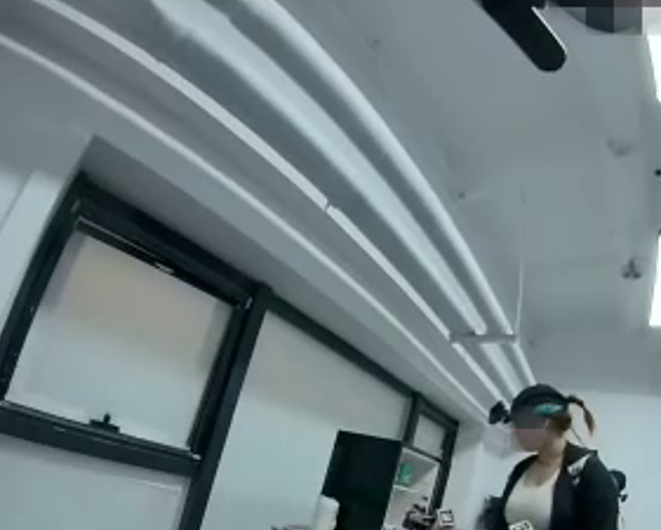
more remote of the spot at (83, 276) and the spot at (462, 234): the spot at (462, 234)
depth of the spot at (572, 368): 3.88 meters
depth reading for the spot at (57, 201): 0.96 meters
